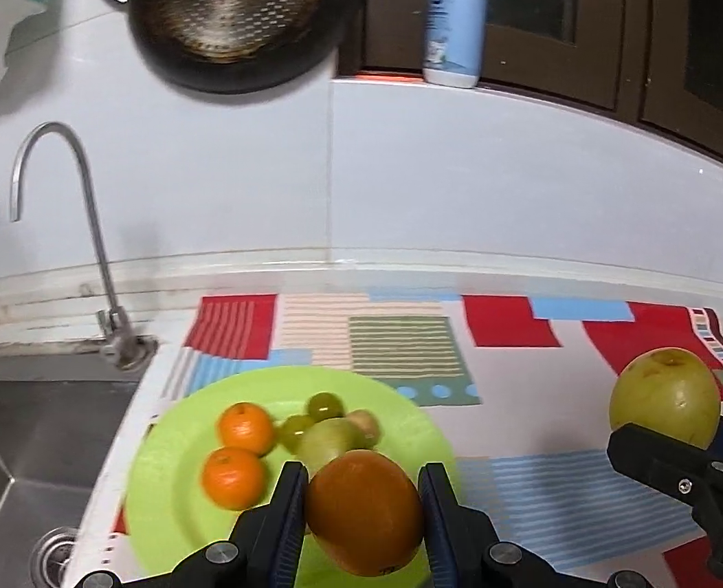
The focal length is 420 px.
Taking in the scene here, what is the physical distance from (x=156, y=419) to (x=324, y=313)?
209mm

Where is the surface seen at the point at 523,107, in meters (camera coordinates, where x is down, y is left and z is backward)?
(-0.208, -0.171, -0.404)

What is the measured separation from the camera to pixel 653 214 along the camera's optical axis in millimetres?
466

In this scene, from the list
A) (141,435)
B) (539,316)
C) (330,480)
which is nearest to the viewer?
(330,480)

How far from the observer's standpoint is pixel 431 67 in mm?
401

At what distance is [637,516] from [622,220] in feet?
1.241

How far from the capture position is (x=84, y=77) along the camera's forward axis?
343 mm

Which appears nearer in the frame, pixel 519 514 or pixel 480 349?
pixel 519 514

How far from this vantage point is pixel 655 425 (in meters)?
0.120

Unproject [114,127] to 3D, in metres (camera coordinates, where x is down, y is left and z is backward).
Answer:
(-0.192, 0.263, -0.378)

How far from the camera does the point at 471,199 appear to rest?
0.454 m

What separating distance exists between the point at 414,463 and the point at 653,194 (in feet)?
1.546

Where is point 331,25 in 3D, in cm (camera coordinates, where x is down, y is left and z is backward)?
(-25.3, 2.7, -33.6)

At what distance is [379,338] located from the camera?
42.2cm

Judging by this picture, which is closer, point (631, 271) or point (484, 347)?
point (484, 347)

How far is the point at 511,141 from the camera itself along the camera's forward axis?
1.387ft

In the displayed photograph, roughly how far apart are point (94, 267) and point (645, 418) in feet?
1.794

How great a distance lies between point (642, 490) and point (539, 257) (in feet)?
1.018

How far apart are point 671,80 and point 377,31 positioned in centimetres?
42.0

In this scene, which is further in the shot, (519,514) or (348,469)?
(519,514)

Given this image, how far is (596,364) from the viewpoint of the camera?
0.400 meters

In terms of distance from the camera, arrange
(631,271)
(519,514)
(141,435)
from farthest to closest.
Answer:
(631,271)
(141,435)
(519,514)

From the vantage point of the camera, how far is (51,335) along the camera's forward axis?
423 millimetres
